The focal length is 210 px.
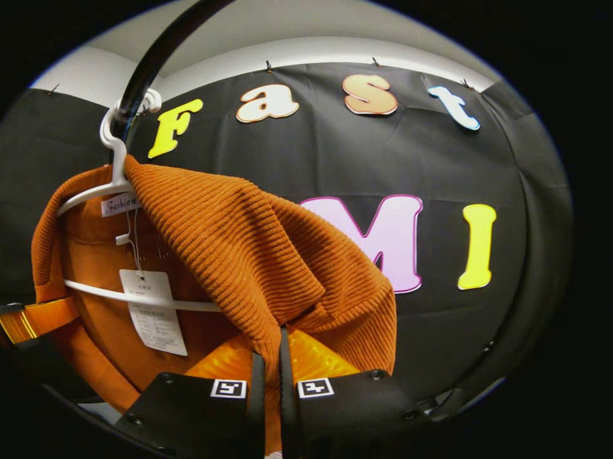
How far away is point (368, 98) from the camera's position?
0.55 meters

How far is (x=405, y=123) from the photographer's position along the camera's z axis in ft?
1.73

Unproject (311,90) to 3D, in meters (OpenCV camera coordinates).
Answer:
(0.047, -0.566, 0.575)

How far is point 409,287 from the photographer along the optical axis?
469 millimetres

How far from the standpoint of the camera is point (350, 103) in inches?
21.83

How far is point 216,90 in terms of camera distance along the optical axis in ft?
2.02

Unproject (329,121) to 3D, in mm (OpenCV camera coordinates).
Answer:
(86, -380, 553)

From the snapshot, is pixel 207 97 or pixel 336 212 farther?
pixel 207 97

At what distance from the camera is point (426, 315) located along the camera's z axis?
450 millimetres

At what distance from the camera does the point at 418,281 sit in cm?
46.8

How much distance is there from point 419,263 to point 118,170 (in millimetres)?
592

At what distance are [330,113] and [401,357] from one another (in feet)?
2.85

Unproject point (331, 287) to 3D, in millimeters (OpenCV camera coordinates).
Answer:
(15, 37, 111)

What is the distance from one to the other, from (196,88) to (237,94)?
28.7cm

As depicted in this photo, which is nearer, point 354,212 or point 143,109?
point 354,212

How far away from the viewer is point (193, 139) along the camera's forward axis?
0.59 metres

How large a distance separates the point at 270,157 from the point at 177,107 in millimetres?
615

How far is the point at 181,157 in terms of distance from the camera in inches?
22.92

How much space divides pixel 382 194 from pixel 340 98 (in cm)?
41.4

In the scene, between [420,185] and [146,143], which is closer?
[420,185]

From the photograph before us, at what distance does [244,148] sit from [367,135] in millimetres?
377
